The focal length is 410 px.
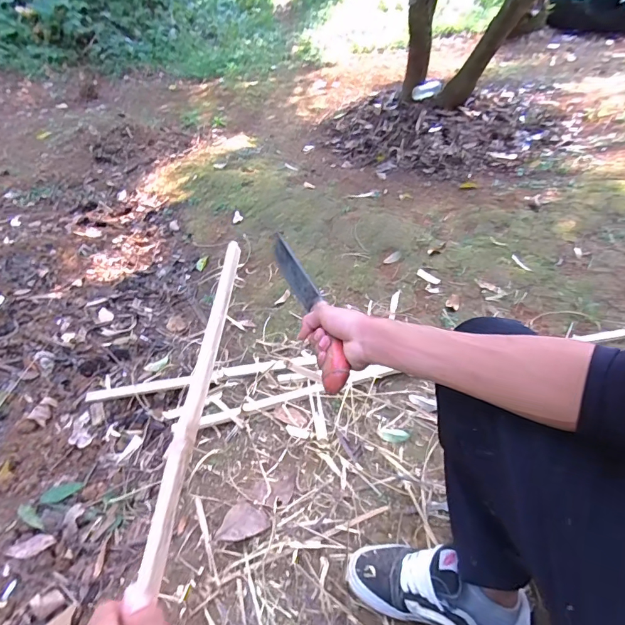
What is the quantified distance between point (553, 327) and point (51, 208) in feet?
7.380

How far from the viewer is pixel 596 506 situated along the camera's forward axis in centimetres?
39.8

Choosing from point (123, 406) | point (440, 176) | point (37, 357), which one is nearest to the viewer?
point (123, 406)

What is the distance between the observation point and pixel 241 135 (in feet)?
8.239

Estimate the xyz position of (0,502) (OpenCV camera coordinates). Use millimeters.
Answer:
(-656, 399, 861)

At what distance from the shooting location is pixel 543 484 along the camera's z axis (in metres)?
0.420

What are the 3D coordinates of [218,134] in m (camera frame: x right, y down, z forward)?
(-0.579, -1.099, 2.531)

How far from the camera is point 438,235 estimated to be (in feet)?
4.755

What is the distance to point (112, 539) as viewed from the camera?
0.845 metres

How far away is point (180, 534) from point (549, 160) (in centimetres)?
208.2

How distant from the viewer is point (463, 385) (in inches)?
17.87

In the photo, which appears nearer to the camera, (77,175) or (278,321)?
(278,321)

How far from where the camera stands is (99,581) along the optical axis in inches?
30.67

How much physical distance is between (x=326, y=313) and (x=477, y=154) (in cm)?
180.8

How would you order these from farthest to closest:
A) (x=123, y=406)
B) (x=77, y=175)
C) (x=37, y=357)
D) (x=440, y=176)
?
1. (x=77, y=175)
2. (x=440, y=176)
3. (x=37, y=357)
4. (x=123, y=406)

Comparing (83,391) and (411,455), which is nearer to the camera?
(411,455)

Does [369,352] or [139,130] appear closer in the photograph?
[369,352]

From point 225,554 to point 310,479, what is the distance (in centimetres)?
20.5

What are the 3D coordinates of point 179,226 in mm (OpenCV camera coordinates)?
(-559, -362, 1718)

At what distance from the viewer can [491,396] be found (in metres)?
0.443

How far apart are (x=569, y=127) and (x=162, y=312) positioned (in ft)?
7.541

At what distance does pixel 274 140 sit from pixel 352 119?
1.564ft

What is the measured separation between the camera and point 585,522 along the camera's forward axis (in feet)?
1.294
